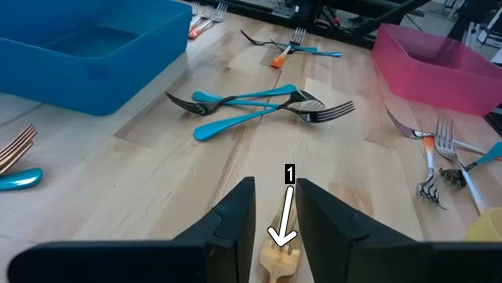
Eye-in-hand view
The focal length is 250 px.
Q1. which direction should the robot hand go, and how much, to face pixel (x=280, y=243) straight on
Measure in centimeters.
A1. Shift it 1.0 cm to the right and 8.3 cm down.

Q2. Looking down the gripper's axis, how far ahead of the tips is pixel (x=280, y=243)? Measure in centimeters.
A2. Estimated 6.0 cm.

